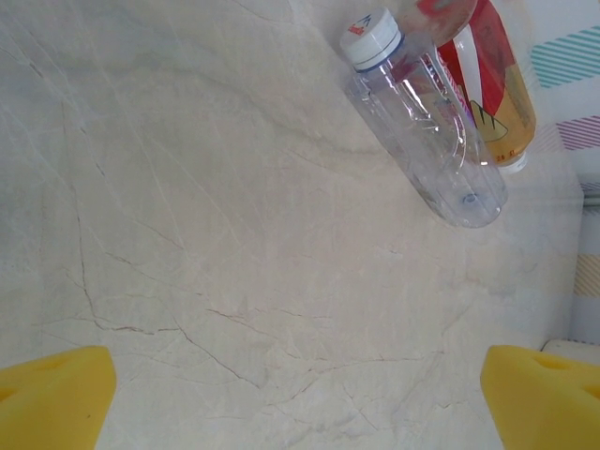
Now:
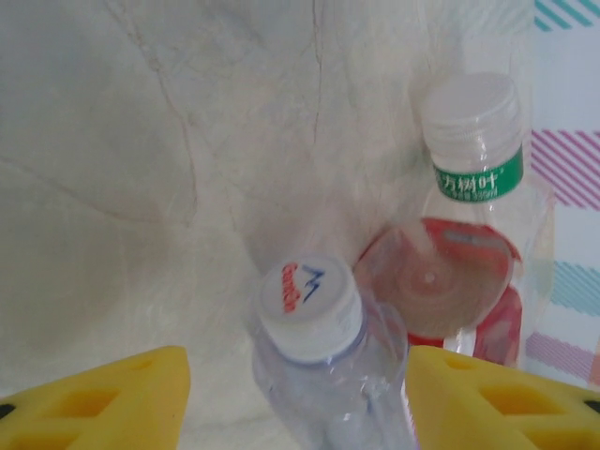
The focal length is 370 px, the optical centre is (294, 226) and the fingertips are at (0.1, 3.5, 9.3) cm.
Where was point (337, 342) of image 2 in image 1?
[389, 41]
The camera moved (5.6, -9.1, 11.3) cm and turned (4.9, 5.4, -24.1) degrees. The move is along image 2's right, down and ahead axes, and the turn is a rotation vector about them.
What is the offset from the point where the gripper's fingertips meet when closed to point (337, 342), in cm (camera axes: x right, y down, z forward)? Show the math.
Same point in image 1: (389, 41)
Lens distortion: small
With the camera's turn undone = (389, 41) rotated by (-4.9, -5.4, 24.1) degrees = (408, 126)
Shift in y = 126 - 342 = -216 px
Pixels from centre = 126 - 226 = -100 px
Depth = (focal length * move down - pixels from centre * move ahead) / shift = (370 * (-9.1) - (-100) * 11.3) / (-216) = (-3367 - (-1130)) / (-216) = -2237 / (-216) = 10.4 cm
Right of the camera = (x - centre x) * depth / focal length = (337 - 294) * 10.4 / 370 = 1.2 cm
Down from the camera = (y - centre y) * depth / focal length = (342 - 226) * 10.4 / 370 = 3.3 cm
From the fingertips = (right, down, depth) - fingertips = (1.2, 3.3, 10.4) - (0.1, 3.5, 9.3) = (1.1, -0.2, 1.1) cm
Between the fingers? maybe
